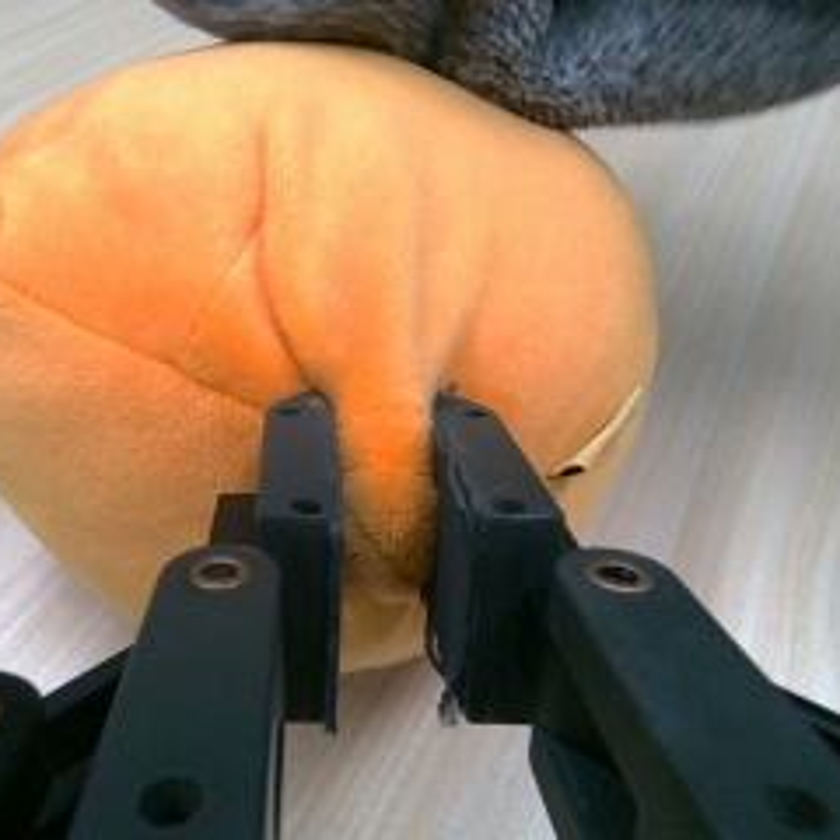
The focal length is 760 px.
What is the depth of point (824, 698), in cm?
15.1
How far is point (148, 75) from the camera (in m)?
0.112
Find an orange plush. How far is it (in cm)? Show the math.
Position in the image: (267, 222)
Edge pixels: (170, 56), (422, 611)
Size in the image = √((422 − 170)² + (611 − 56)²) = 610 px
Real size ≈ 8.9 cm
Depth = focal length × real size ÷ size in the image = 760 × 8.9 ÷ 610 = 11.1 cm
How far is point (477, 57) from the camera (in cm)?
13.9
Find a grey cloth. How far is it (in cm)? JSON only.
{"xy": [582, 61], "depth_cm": 13.8}
